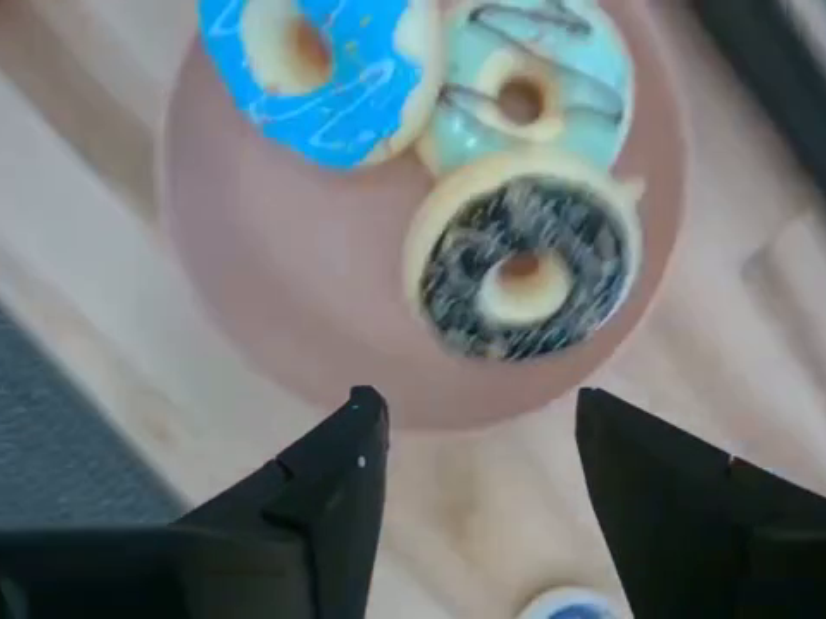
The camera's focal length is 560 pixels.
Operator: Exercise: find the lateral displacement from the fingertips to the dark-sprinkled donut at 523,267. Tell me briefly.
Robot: Just about 1.9 cm to the right.
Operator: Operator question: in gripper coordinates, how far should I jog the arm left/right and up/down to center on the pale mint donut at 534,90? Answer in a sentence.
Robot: Move the gripper 2.5 cm to the right and 6.0 cm up.
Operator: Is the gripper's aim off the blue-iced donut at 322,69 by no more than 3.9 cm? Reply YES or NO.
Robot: NO.
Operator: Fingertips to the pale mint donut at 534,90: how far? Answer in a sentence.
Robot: The gap is 12.9 cm.
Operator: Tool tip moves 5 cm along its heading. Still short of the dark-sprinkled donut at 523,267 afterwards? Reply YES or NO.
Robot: YES.
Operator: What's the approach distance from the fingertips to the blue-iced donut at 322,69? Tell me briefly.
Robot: Estimated 9.4 cm.
